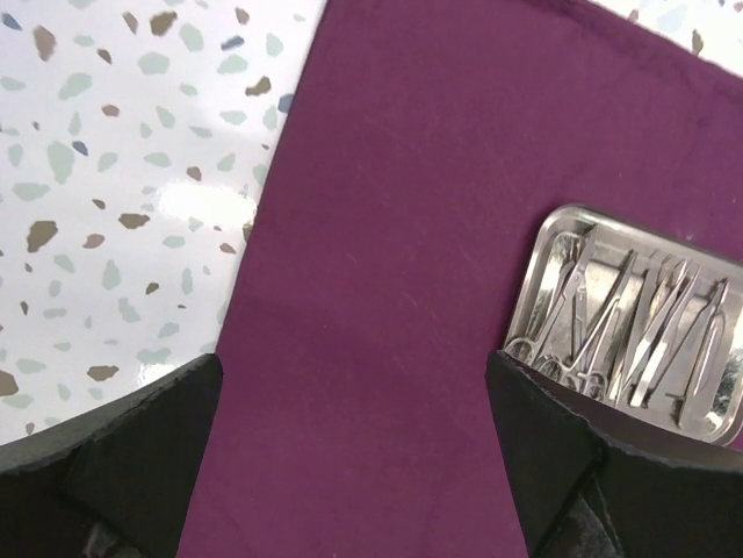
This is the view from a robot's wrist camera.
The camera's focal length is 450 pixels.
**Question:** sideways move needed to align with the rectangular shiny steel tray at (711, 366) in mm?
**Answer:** 306mm right.

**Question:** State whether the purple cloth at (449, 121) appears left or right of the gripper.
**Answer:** Right.

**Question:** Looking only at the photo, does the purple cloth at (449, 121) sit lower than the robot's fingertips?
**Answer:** No.

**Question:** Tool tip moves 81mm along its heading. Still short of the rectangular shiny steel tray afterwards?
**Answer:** Yes.

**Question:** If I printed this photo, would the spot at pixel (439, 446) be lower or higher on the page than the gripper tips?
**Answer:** Lower.

